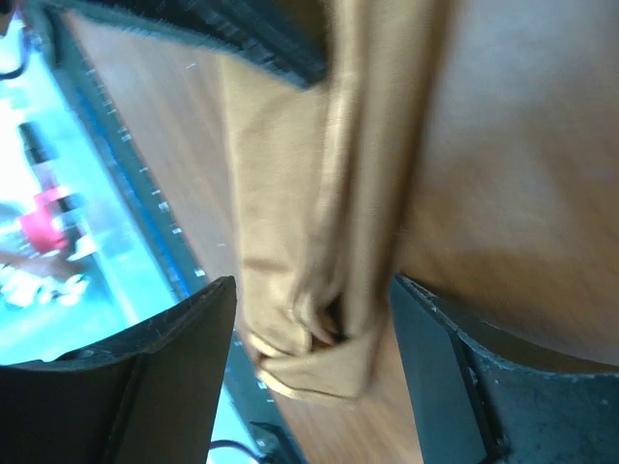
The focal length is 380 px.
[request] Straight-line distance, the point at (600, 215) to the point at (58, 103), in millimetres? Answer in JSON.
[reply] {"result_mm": 549}
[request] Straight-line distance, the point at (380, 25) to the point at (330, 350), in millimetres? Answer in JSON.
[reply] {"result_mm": 130}
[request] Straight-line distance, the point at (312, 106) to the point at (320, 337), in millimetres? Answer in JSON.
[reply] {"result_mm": 100}
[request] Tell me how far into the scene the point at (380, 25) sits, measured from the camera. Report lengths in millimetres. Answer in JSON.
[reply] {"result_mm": 105}
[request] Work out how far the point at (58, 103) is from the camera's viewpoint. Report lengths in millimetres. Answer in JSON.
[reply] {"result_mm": 453}
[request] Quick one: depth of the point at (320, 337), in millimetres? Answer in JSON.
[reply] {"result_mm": 174}
